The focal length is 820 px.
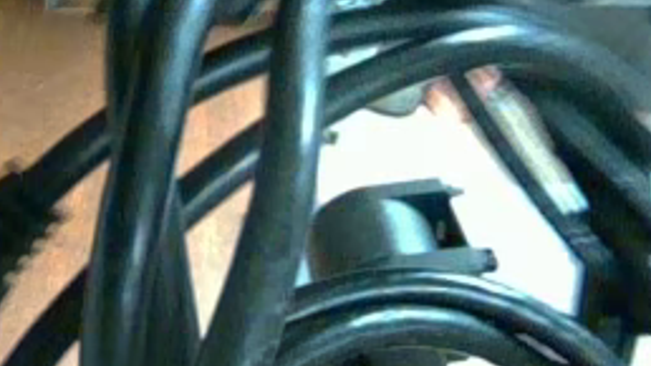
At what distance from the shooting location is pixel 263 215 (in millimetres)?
81

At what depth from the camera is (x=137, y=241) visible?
0.08 m

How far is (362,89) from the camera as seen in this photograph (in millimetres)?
103

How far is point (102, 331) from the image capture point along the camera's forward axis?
8.1 centimetres

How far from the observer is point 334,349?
0.12 m

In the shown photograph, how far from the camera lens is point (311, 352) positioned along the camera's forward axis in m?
0.12

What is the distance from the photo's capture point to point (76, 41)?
74.9cm

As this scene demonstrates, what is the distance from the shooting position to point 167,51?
8.4 cm

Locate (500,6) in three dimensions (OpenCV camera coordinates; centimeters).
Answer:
(2.3, -2.4, 11.9)

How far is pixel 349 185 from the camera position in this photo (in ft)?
2.27
